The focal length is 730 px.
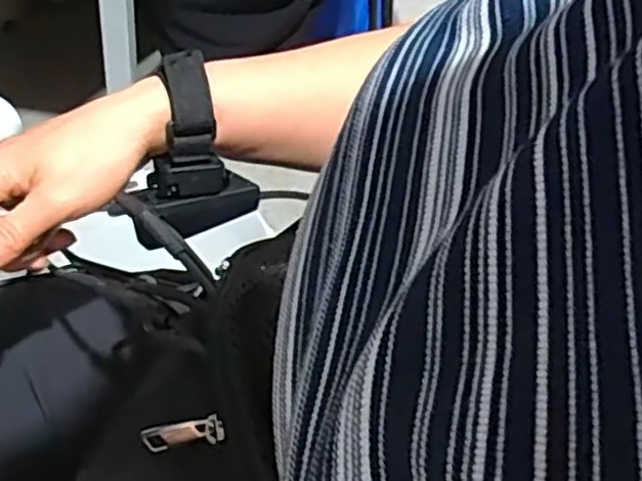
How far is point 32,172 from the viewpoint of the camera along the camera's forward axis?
1.178 feet

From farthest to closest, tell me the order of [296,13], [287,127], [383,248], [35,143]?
[296,13]
[287,127]
[35,143]
[383,248]

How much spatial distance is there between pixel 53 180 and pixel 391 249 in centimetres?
20.7

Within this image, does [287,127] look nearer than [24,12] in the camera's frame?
Yes

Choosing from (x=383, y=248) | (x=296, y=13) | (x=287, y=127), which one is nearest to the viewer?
(x=383, y=248)

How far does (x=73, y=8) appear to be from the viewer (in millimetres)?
1905

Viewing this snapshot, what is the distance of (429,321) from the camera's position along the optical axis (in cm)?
18.1

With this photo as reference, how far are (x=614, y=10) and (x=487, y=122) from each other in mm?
45

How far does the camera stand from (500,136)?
0.219m

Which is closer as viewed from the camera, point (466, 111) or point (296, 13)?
point (466, 111)

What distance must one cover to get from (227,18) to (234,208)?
1002 millimetres

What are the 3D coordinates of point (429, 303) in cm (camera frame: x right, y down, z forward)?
(2.7, 1.5, 18.4)

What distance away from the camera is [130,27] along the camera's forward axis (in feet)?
3.588

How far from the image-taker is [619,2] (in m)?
0.205

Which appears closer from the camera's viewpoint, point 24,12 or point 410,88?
point 410,88

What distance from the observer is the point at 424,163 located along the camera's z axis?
9.32 inches

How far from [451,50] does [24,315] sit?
398 millimetres

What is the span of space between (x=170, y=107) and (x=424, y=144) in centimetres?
18.1

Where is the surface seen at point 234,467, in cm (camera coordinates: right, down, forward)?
(-3.2, 8.4, 27.2)

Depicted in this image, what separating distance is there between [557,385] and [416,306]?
0.039 meters

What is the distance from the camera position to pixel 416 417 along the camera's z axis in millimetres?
167

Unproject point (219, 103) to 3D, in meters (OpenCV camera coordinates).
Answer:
(-0.055, -0.074, 0.389)

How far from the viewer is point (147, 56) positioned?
1298 mm
